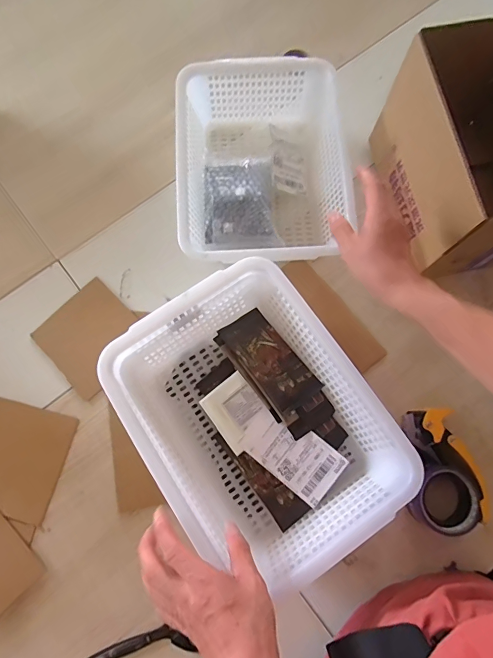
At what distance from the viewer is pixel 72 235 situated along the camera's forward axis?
2.317ft

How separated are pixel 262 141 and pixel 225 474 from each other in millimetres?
576

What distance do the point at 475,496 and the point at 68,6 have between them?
1.177 m

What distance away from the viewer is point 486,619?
0.945ft

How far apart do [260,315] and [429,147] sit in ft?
1.066

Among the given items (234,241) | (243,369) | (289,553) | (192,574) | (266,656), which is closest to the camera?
(266,656)

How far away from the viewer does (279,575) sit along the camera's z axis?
0.446 meters

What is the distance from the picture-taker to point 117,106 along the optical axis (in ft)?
2.541

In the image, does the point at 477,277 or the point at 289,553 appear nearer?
the point at 289,553

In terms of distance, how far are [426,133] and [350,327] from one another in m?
0.291

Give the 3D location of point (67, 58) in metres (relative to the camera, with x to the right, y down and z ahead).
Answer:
(-0.364, -0.551, 0.814)

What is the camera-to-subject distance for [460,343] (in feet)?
1.320

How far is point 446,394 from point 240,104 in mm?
614

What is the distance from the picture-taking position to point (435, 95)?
1.674ft

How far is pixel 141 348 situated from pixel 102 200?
1.160 feet

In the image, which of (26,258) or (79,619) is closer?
(79,619)

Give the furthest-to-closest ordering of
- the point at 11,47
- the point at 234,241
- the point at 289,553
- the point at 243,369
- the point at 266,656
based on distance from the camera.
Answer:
the point at 11,47 → the point at 234,241 → the point at 243,369 → the point at 289,553 → the point at 266,656

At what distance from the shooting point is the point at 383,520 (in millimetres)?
448

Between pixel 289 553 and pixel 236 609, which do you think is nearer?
pixel 236 609

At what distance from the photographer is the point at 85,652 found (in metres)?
0.558

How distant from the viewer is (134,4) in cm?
85.2

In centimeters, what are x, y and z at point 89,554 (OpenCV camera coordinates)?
(-23.0, 32.9, 58.3)

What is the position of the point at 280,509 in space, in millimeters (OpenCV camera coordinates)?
(44, 235, 520)
